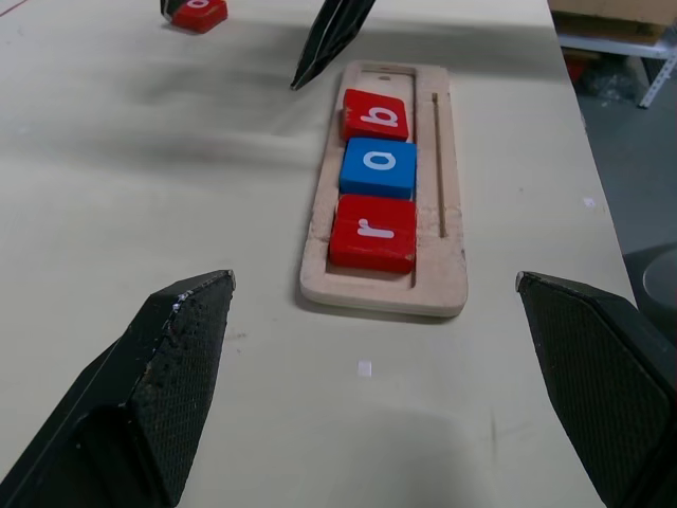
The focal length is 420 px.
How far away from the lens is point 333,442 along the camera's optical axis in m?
0.128

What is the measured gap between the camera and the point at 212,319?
0.089 metres

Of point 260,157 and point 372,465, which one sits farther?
point 260,157

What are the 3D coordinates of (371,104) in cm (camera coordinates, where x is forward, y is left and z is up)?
(21.6, -1.7, 7.9)

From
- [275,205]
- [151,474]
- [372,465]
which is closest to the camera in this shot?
[151,474]

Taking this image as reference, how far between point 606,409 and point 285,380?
0.096m

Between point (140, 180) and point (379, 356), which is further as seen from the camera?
point (140, 180)

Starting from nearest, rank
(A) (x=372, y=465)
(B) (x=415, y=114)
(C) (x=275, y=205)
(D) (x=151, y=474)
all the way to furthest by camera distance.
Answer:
(D) (x=151, y=474) → (A) (x=372, y=465) → (C) (x=275, y=205) → (B) (x=415, y=114)

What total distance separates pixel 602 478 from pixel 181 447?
72 mm

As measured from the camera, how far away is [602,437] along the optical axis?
0.070 metres

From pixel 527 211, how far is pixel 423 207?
49 millimetres

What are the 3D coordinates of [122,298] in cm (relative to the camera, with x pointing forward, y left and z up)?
(16.0, 8.3, -1.7)

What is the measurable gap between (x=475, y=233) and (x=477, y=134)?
0.238 feet

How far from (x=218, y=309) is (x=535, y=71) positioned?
0.272 m

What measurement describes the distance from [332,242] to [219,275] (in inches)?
2.76

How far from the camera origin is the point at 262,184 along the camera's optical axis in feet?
0.657

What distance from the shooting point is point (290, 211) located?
18.9cm

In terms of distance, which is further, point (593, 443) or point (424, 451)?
point (424, 451)

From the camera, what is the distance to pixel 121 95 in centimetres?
24.9

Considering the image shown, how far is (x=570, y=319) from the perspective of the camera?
7.9 cm

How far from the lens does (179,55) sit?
11.07 inches

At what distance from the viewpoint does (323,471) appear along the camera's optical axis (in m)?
0.122

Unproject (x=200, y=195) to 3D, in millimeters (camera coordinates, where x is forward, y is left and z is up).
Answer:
(195, 64, 28)
